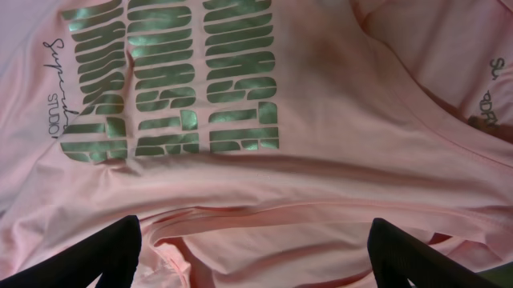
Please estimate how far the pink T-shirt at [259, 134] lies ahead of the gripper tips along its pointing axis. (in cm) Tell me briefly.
The approach depth from the fingertips to the pink T-shirt at [259, 134] is about 13.8 centimetres.

